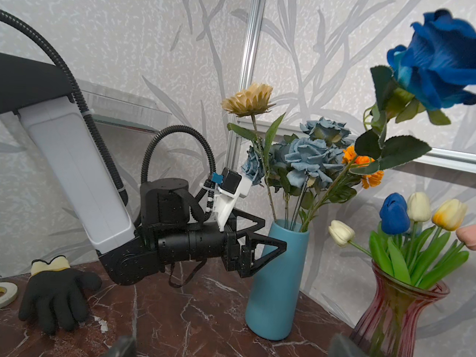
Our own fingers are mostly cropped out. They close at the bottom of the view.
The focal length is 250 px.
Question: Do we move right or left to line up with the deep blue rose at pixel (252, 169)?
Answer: right

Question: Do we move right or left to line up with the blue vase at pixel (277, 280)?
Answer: right

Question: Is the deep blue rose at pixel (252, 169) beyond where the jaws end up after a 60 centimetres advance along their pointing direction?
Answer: No

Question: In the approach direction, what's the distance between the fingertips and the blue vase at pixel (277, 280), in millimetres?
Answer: 301

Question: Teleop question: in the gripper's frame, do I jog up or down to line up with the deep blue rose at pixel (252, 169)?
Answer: down

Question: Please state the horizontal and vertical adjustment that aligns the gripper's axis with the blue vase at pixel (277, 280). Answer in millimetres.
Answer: 85 right, 245 down

